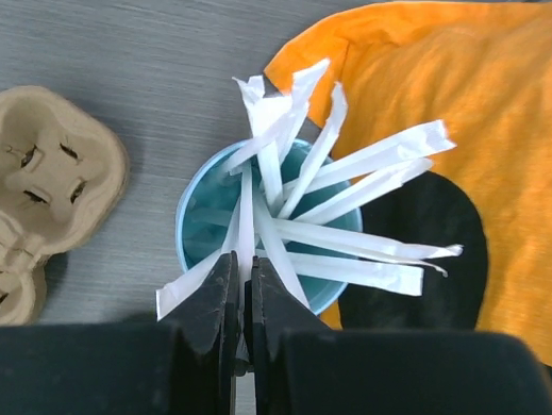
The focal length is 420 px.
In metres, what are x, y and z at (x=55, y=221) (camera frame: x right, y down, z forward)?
(-0.172, 0.011, 0.315)

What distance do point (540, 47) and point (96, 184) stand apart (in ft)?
0.993

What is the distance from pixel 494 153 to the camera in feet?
0.776

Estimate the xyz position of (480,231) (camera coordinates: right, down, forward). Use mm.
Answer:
(111, 13, 232)

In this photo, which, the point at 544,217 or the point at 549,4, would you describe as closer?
the point at 544,217

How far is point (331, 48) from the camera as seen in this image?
390 millimetres

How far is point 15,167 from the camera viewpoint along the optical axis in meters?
0.309

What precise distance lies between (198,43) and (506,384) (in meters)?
0.385

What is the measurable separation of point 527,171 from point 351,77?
19.8cm

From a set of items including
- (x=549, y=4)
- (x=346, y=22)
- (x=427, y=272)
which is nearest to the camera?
(x=427, y=272)

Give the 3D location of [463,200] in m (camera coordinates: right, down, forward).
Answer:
(0.107, -0.004, 0.244)

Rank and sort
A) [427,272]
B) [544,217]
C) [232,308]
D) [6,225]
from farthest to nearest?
[6,225]
[427,272]
[544,217]
[232,308]

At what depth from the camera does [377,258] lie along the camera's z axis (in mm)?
213

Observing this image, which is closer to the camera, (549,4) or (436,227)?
(436,227)

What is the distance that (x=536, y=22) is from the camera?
0.286 metres

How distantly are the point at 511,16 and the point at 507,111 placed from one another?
12.8cm

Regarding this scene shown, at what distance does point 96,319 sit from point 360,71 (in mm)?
315

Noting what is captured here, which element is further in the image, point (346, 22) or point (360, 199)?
point (346, 22)

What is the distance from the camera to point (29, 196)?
31.6cm

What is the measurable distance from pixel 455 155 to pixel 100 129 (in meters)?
0.236

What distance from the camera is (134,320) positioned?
35.8 cm

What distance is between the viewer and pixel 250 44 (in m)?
0.383

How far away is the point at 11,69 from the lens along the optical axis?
33.5 cm
